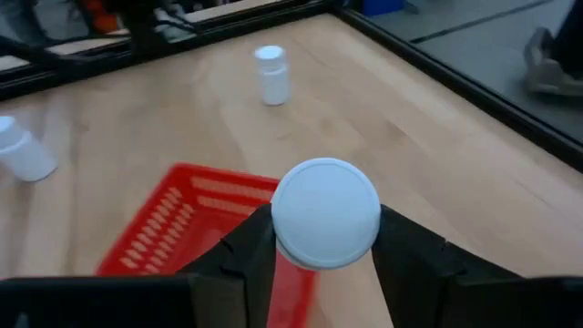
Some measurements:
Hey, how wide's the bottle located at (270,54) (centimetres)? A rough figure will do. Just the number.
4
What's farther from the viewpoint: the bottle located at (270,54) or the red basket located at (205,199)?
bottle
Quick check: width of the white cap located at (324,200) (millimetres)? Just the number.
35
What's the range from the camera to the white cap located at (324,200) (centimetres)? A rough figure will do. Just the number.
9
